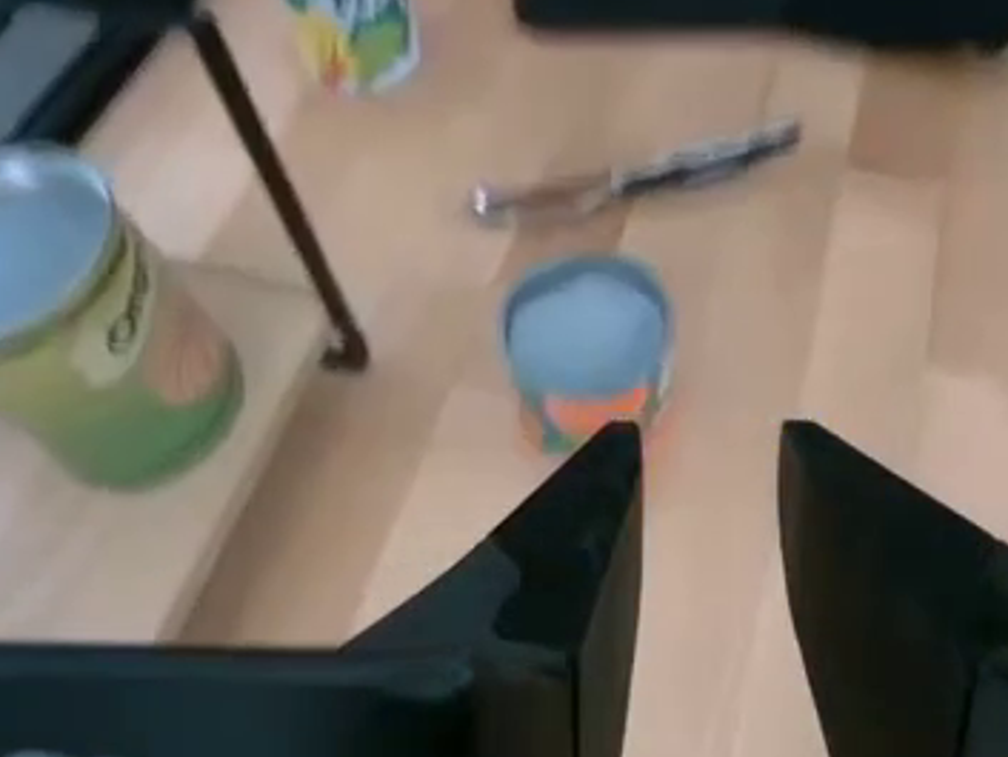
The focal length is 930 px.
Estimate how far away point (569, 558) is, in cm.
7.1
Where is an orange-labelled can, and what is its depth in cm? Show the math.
Pixel: (589, 344)
Endpoints: (513, 375), (670, 315)
Span in the image = √((670 - 513)² + (375 - 315)²) = 168 px
True span ≈ 6.1 cm
Depth = focal length × true span / span in the image = 930 × 6.1 / 168 = 33.8 cm
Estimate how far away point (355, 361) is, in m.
0.387
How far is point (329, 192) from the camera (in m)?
0.450
